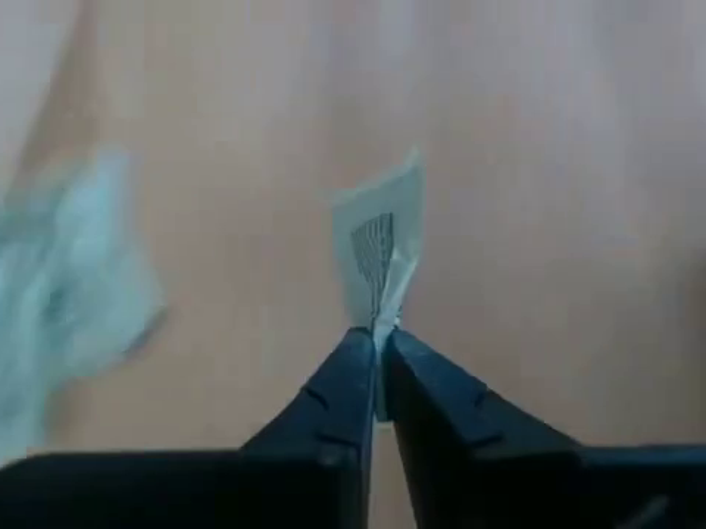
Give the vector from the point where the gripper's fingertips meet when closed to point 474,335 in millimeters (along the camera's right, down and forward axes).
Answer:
(26, 1, 23)

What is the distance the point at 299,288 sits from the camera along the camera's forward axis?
0.14m

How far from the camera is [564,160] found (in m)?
0.15

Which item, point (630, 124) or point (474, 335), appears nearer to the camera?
point (474, 335)

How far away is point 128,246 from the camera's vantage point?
0.14 m

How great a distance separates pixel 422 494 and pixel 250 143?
0.390ft

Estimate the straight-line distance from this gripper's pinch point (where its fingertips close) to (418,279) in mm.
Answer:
34

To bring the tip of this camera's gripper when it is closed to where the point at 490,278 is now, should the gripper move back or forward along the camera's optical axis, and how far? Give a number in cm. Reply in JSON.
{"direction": "forward", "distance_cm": 2.9}

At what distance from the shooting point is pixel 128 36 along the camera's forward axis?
174mm

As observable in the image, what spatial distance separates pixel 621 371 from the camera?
12.8 cm

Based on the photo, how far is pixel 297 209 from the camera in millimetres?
148

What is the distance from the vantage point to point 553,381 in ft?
0.42

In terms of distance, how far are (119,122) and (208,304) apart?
0.07 metres

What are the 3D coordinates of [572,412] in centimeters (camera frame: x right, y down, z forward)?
(5.7, 3.8, 12.5)

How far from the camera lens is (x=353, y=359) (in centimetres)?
8.9

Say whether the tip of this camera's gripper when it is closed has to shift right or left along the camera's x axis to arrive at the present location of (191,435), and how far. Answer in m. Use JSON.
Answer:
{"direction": "left", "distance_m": 0.050}

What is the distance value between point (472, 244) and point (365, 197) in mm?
35

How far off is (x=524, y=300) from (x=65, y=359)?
13.0cm

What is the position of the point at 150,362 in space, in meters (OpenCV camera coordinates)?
(-0.057, 0.028, 0.132)

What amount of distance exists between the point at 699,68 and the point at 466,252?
0.10 meters

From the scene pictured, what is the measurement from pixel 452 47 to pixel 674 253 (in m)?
0.10

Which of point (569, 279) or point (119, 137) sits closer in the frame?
point (569, 279)

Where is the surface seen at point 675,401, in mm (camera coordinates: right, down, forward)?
(84, 36, 125)

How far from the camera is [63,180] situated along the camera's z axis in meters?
0.15

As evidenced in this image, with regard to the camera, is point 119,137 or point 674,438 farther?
point 119,137
